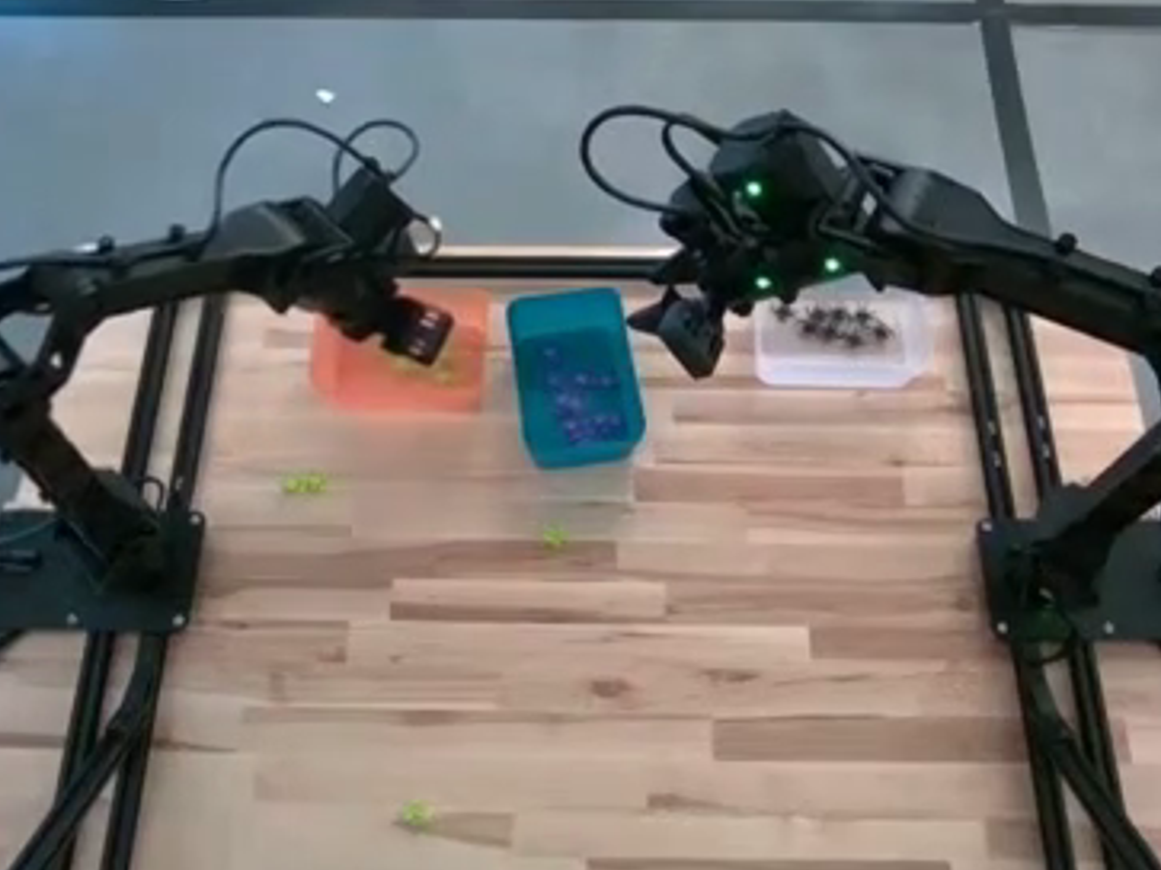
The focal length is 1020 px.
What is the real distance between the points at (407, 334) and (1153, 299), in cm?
62.8
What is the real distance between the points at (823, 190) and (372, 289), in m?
0.461
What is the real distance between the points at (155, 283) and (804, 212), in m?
0.473
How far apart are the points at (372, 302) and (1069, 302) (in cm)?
60.7
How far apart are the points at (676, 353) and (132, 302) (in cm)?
40.4
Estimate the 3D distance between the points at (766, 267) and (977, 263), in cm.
15.2
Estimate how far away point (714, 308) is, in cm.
79.1
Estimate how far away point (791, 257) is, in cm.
74.2
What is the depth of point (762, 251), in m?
0.757
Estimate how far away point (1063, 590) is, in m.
0.928
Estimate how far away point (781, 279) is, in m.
0.758
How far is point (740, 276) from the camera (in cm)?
77.4
